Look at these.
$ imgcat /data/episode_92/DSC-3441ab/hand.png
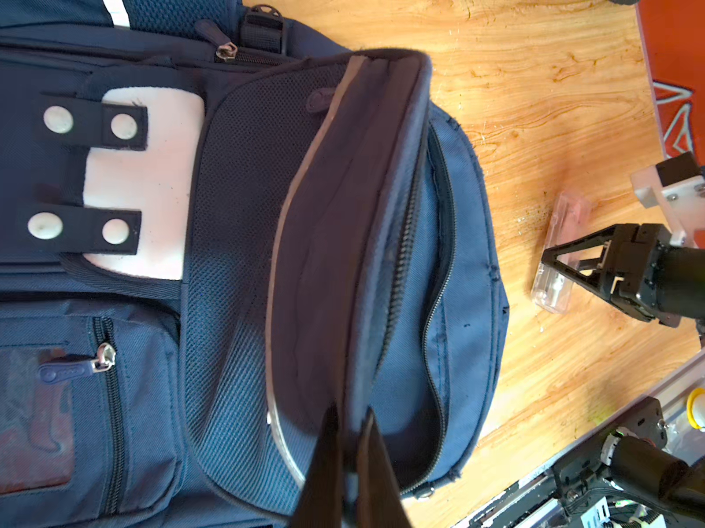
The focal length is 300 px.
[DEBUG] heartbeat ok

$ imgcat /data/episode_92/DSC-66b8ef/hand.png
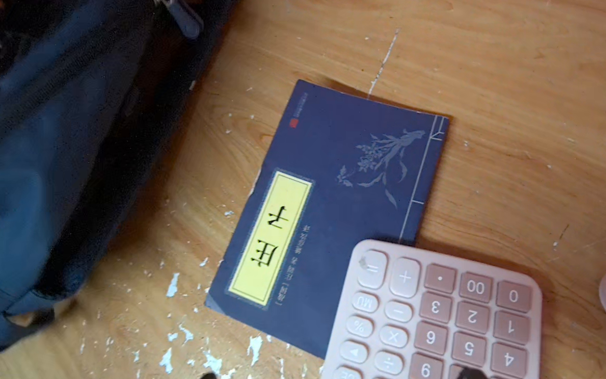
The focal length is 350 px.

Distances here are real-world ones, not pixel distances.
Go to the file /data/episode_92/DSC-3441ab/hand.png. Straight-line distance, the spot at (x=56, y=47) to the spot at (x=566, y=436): 602 millimetres.
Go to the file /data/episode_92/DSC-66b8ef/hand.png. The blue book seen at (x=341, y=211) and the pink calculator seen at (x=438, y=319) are 99 millimetres apart.
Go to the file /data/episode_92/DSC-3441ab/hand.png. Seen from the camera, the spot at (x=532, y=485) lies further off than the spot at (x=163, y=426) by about 188 millimetres.
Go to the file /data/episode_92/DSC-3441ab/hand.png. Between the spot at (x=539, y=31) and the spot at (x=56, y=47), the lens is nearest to the spot at (x=56, y=47).
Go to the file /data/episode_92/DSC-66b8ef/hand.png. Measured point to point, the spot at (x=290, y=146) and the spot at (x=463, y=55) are 164 millimetres apart.
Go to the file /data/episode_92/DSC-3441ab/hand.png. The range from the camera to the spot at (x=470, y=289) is 196 millimetres.
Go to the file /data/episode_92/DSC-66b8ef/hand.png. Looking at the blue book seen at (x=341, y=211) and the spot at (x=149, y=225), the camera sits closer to the blue book seen at (x=341, y=211).
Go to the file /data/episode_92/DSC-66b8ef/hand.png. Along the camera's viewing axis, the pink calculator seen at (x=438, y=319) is 207 millimetres out.
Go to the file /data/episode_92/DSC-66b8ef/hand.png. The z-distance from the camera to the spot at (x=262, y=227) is 276 millimetres.
